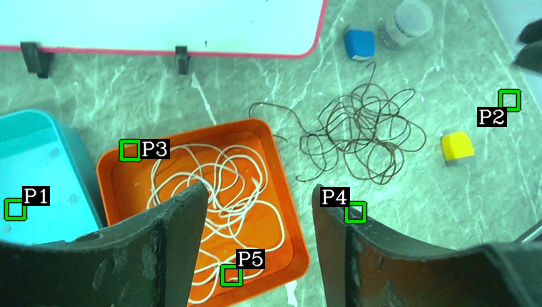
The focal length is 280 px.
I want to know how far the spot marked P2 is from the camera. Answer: Around 51.7cm.
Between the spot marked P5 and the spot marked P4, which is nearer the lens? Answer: The spot marked P4.
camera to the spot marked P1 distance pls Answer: Around 28.3cm.
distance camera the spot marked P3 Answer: Around 29.1cm.
